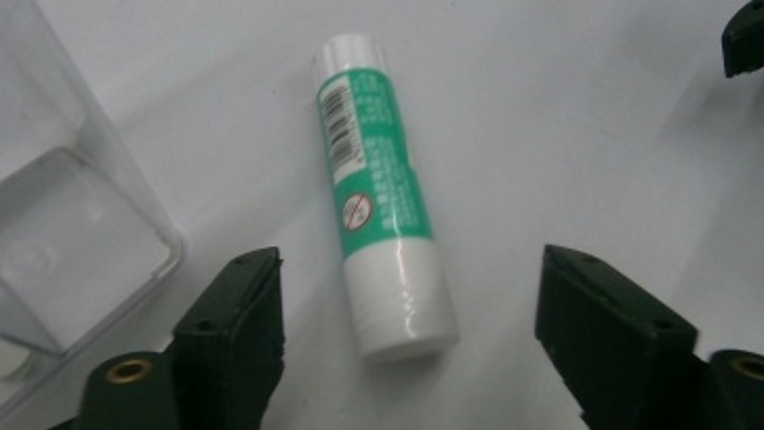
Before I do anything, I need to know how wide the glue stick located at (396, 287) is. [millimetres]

23 millimetres

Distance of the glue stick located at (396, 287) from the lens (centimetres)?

11.4 centimetres

